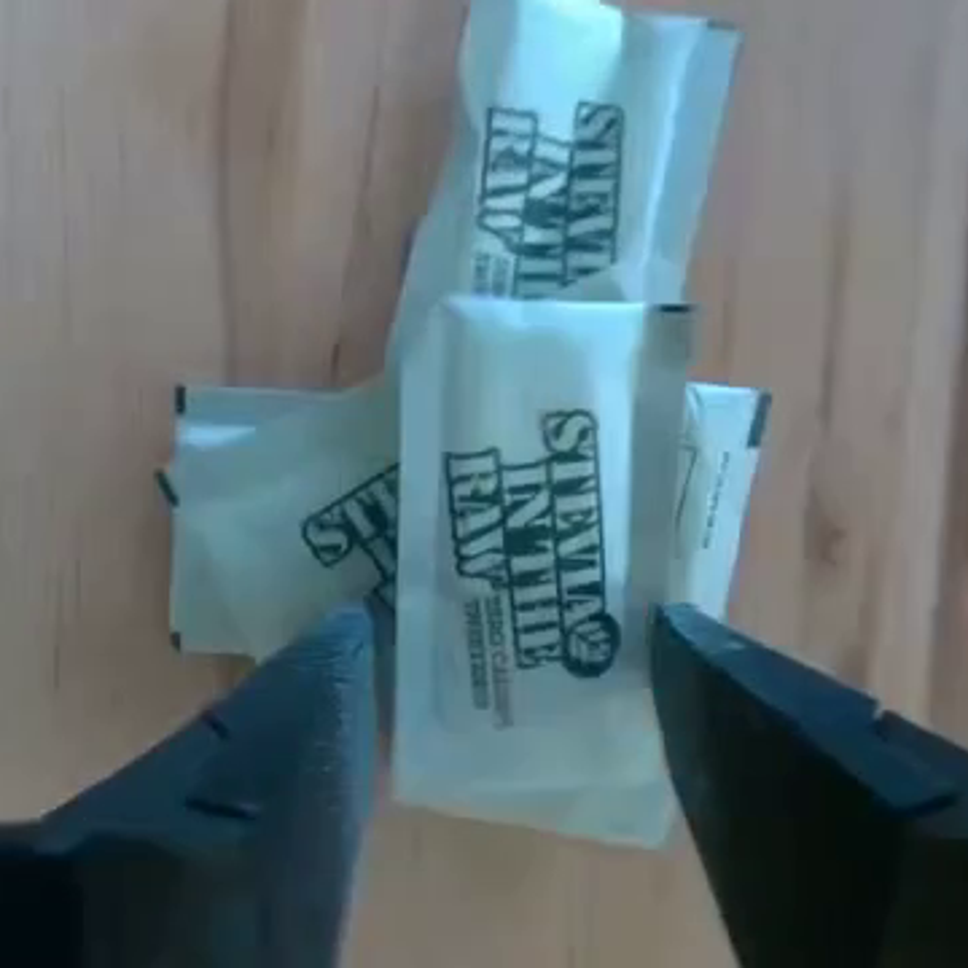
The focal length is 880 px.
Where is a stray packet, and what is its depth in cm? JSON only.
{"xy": [563, 219], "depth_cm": 9.8}
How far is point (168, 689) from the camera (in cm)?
11.7
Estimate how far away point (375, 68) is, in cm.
11.3
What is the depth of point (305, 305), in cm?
11.5
